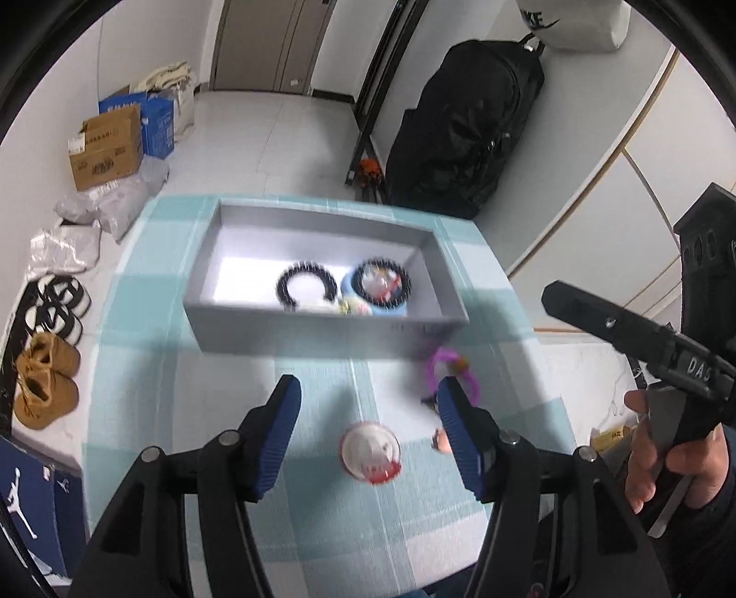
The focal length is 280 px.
From this vantage point, how far off is the spot at pixel (412, 127)?
499 millimetres
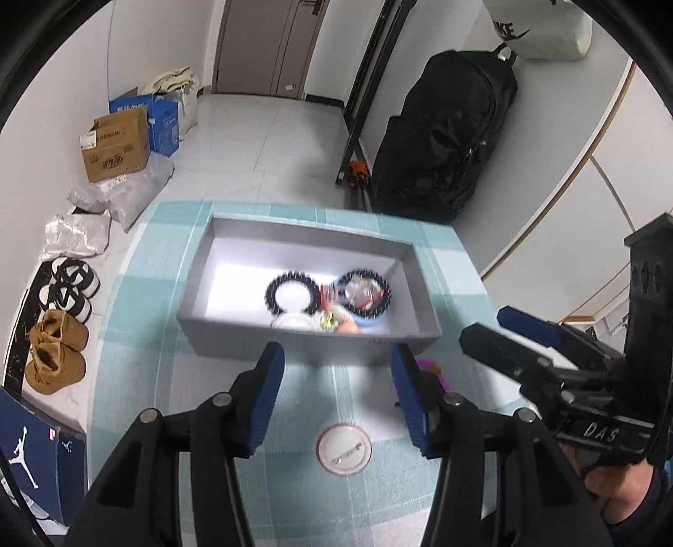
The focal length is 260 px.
From this vantage point, how far off is the spot at pixel (329, 121)?
1666 millimetres
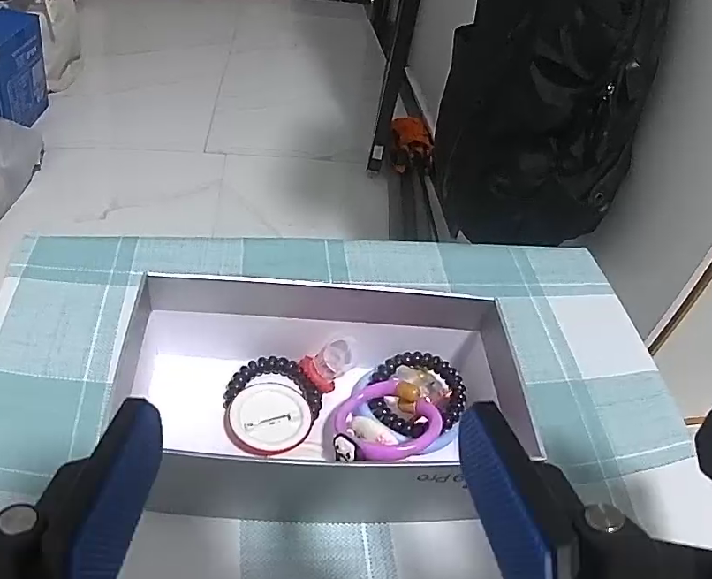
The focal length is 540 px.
From this vantage point, how far off is the spot at pixel (275, 439)?
252 millimetres
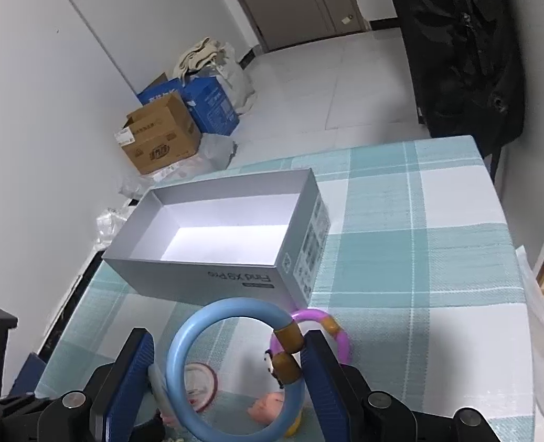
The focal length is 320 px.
From this vantage point, how far off is the spot at pixel (77, 262)?
1014 millimetres
